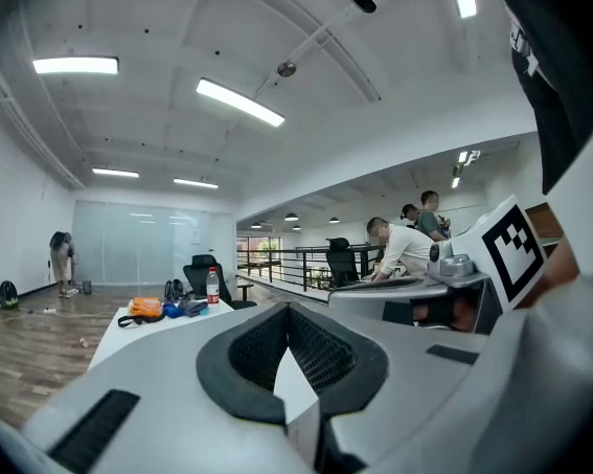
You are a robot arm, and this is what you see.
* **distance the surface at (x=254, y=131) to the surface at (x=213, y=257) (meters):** 3.14
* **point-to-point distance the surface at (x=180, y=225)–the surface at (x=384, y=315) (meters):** 5.74
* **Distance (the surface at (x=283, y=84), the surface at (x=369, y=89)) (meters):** 1.48
